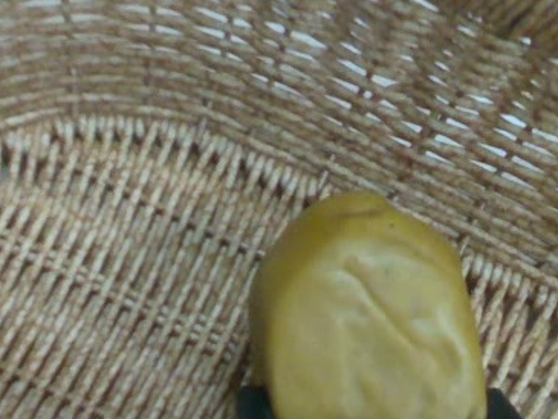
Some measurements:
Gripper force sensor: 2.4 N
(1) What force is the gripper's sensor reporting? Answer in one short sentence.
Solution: The gripper's force sensor reads 2.4 N.
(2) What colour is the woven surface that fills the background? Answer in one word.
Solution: Brown
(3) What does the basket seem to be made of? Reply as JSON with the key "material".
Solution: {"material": "wicker"}
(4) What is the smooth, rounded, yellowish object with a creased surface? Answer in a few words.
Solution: It looks like a potato
(5) From the camera, how far is the potato at x=375, y=363?
Solution: It's about 17.0 cm away.
(6) camera to the spot at pixel x=511, y=318 distance pls
Solution: I'd estimate 25.4 cm.
(7) At what distance from the camera does the spot at pixel x=165, y=268 appear?
Solution: I'd say 25.7 cm.
(8) How far back from the spot at pixel x=434, y=22 is the spot at pixel x=191, y=266 along the optical axis?
Solution: Close to 3.4 cm.
